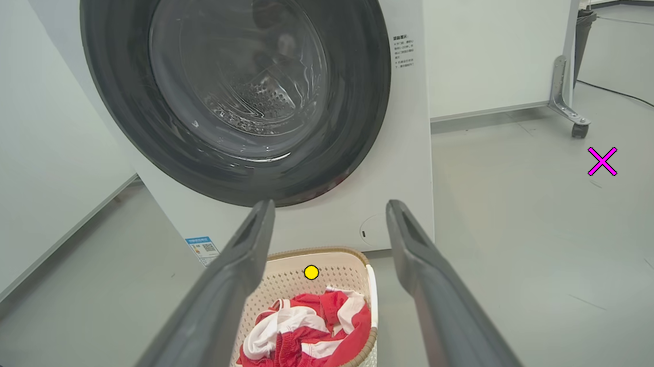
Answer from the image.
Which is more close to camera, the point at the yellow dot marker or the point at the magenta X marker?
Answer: The point at the yellow dot marker
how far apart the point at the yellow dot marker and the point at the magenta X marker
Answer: Around 90.5 cm
